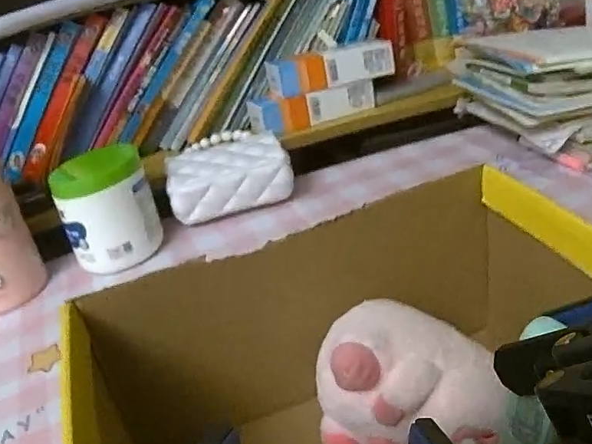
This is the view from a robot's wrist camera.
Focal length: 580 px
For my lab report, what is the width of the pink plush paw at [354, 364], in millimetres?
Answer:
23 millimetres.
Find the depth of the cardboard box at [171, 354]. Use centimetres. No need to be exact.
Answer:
29 centimetres.
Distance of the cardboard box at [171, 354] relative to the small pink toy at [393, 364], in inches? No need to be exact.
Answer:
5 inches.
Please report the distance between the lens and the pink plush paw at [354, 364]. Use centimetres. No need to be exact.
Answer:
26 centimetres.
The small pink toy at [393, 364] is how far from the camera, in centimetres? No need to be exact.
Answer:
26 centimetres.
